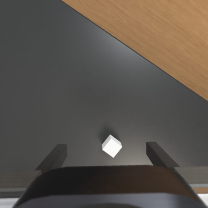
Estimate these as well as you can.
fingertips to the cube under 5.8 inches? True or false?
true
